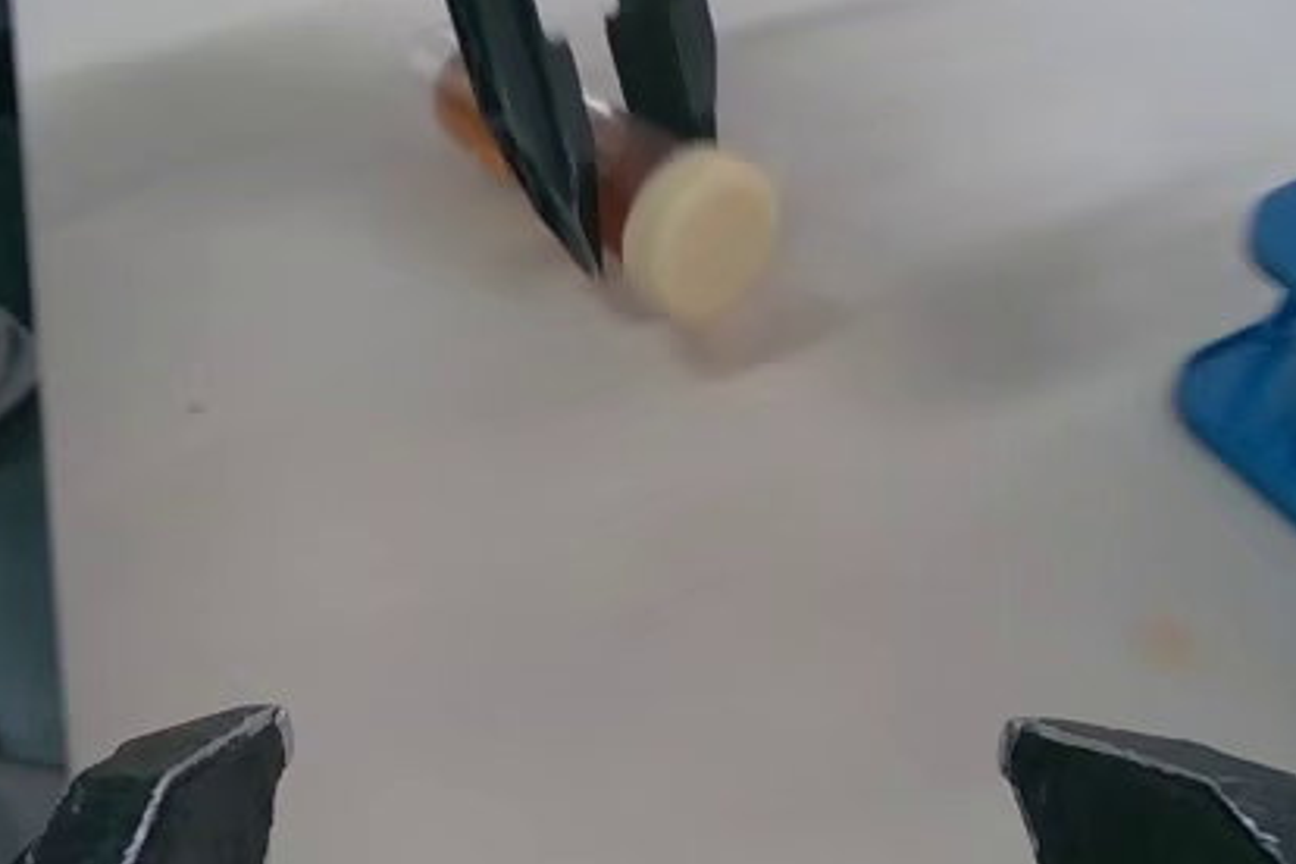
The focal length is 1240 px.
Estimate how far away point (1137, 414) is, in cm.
26.0
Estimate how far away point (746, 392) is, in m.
0.267
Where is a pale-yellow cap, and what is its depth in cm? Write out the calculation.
Location: (699, 245)
Opposite edges: (652, 305), (746, 164)
Size in pixels = sqrt((746 - 652)**2 + (305 - 164)**2) = 169 px
Physical size ~ 3.2 cm
Depth = focal length * physical size / size in pixels = 1240 * 3.2 / 169 = 23.5 cm
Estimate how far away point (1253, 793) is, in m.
0.074
